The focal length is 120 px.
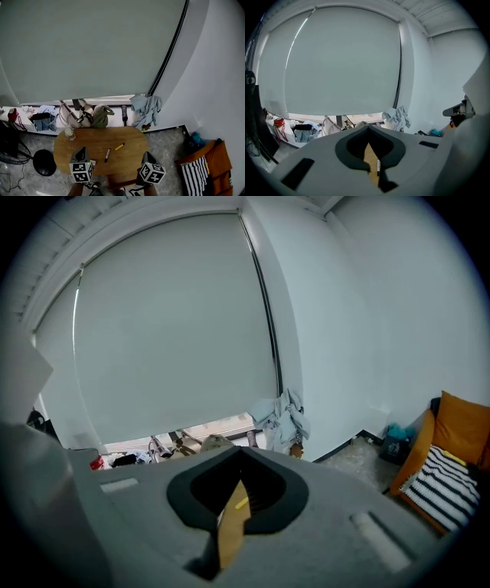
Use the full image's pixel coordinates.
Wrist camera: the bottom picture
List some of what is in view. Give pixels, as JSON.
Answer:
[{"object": "yellow pen", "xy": [241, 503]}]

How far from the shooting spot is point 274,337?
80.5 centimetres

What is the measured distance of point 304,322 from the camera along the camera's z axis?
0.56 metres

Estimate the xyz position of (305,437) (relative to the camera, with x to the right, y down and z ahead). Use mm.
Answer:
(366, 285, 584)

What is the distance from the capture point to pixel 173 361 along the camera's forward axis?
70.5cm

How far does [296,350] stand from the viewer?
61.0cm

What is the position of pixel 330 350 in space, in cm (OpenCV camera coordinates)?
(58.4, -24.6, 63.0)

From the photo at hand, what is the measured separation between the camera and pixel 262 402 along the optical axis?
737 mm

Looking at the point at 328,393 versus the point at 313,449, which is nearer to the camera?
the point at 328,393

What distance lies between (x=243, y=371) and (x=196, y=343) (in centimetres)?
38.0

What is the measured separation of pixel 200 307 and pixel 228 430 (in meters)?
1.02

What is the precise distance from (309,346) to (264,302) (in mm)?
489

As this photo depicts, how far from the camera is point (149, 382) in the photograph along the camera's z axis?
0.69 m

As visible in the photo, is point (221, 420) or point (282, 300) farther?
point (221, 420)

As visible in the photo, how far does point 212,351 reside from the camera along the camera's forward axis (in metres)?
0.75

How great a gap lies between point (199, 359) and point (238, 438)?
28.40 inches

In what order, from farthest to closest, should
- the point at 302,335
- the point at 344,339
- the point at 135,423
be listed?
the point at 135,423
the point at 344,339
the point at 302,335

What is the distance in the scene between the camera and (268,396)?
0.93 m
